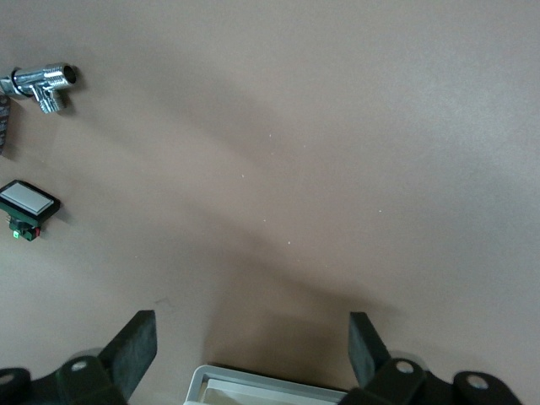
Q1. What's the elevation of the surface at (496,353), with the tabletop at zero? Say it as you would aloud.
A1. Zero inches

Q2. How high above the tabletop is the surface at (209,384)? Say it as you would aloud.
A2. One inch

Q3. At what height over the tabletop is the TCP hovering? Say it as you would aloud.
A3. Seven inches

